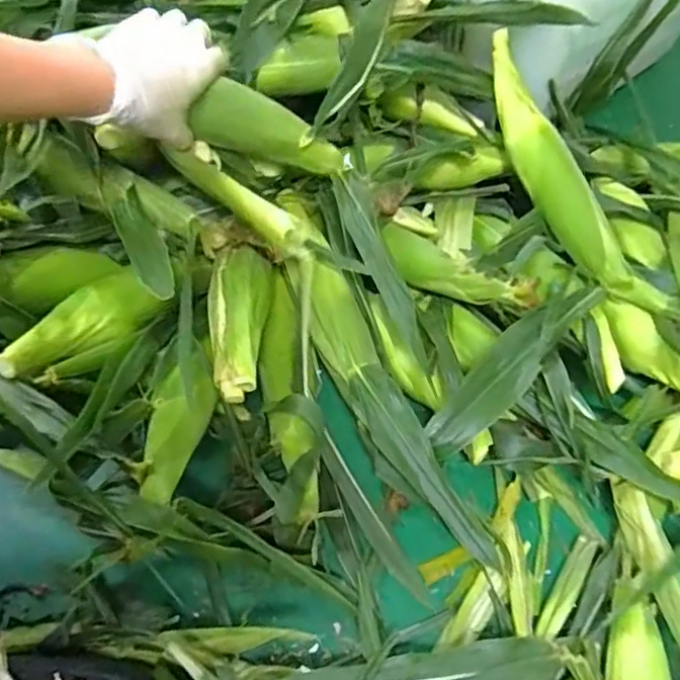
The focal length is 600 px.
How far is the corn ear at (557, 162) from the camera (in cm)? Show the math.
Edge pixels: (491, 37), (660, 314)
Actual span ≈ 34.0 cm
Apparent span = √((660 - 491)² + (314 - 37)²) = 324 px
Distance = focal length × actual span / apparent span = 600 × 34.0 / 324 = 63.0 cm
